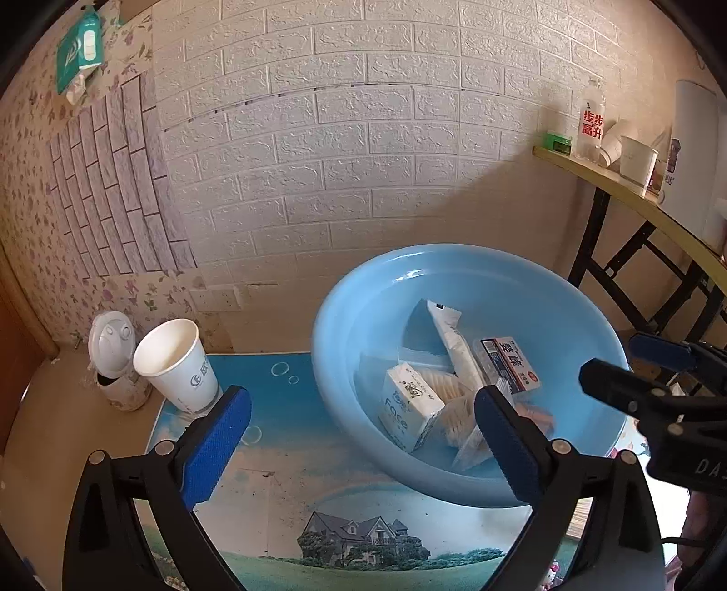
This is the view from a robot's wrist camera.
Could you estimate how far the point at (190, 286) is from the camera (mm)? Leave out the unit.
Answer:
736
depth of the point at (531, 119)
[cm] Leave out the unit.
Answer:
43.9
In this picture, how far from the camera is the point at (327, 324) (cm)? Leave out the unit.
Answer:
19.6
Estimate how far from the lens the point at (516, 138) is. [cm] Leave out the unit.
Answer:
47.7
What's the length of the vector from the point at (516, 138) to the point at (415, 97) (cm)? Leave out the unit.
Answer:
24.9
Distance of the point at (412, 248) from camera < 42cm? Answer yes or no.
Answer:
Yes
